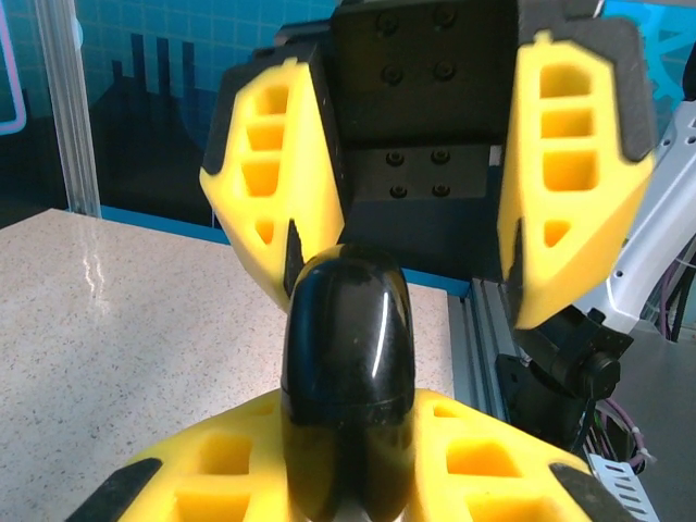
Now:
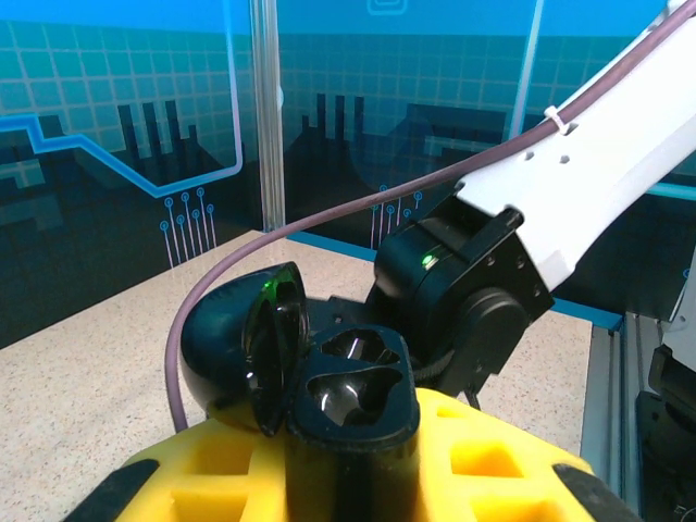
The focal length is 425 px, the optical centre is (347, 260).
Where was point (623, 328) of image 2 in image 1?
[472, 295]
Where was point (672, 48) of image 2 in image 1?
out of view
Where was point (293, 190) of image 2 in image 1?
[106, 158]
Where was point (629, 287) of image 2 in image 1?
[475, 255]
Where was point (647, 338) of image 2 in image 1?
[493, 302]
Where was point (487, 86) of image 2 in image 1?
hidden
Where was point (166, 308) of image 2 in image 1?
out of view
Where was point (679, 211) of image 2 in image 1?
hidden
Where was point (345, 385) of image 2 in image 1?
moved
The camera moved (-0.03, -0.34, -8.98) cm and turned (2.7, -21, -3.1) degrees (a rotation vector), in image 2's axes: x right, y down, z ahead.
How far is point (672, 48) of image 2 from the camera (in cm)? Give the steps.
Match in image 1: out of view, so can't triangulate
Depth ~ 19.5 cm
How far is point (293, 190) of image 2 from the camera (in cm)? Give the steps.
Match in image 1: (106, 158)
Lens distortion: small
Corrected for the turn = (106, 158) rotated by (-2.7, 21, 3.1) degrees = (289, 183)
Shift in y = 183 - 190 = -7 px, too small to triangulate
Depth ~ 96.9 cm
